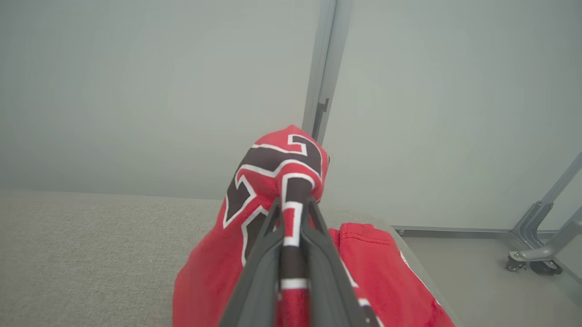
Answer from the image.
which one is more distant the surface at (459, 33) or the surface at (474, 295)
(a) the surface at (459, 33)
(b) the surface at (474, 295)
b
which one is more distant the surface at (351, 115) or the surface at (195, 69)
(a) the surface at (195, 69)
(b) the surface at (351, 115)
b
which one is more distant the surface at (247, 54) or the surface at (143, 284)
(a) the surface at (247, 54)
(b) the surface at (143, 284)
a
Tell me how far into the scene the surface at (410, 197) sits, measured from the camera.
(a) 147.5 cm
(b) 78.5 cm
b
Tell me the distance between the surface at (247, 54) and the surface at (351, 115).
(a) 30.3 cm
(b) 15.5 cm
a
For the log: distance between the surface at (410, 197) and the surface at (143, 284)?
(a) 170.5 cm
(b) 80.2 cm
b
